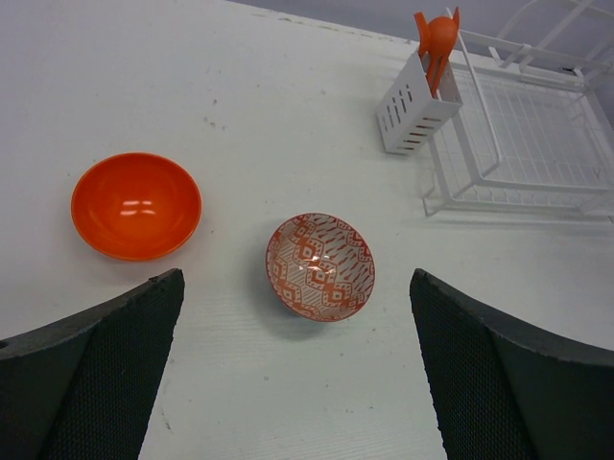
[request] Determine the distance from the orange-patterned bowl seen at (320, 266) to the small white cutlery basket seen at (417, 105). [centimeters] Answer in JSON.
[reply] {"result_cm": 23.8}
[request] Determine the distance from the plain orange bowl seen at (136, 206) to the spot at pixel (55, 434). [centimeters] Answer in JSON.
[reply] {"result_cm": 32.7}
[request] Determine the distance from the spot at pixel (315, 310) to the spot at pixel (2, 209). [centimeters] Answer in JSON.
[reply] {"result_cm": 32.4}
[request] Determine the distance from the spot at pixel (218, 406) to the spot at pixel (211, 223). [centimeters] Answer in JSON.
[reply] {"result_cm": 18.9}
